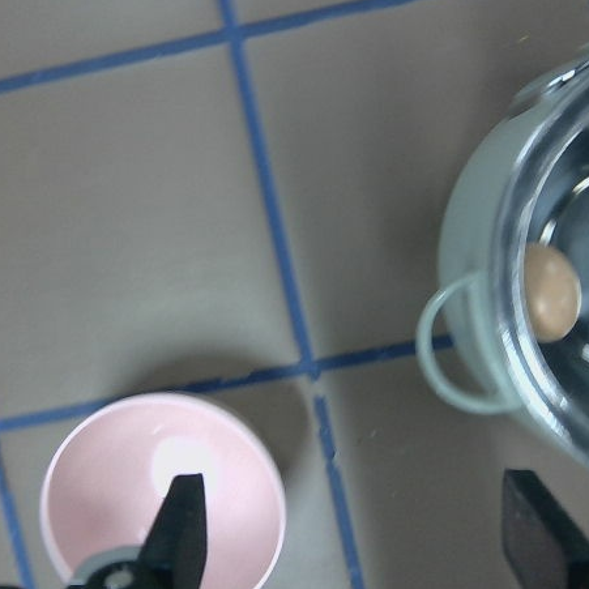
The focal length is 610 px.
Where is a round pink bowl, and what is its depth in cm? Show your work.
Location: (110, 474)
Edge pixels: (44, 481), (284, 500)
Size in pixels = sqrt((284 - 44)^2 + (500 - 481)^2) = 241 px
True size: about 15.1 cm
Depth = focal length * true size / size in pixels = 610 * 15.1 / 241 = 38.2 cm
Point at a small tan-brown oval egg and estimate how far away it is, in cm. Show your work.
Location: (551, 280)
Edge pixels: (552, 247), (552, 341)
Size in pixels = 341 - 247 = 94 px
True size: about 5.6 cm
Depth = focal length * true size / size in pixels = 610 * 5.6 / 94 = 36.3 cm
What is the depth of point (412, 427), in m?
0.449
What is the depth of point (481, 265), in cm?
31.6
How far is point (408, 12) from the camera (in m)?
0.423
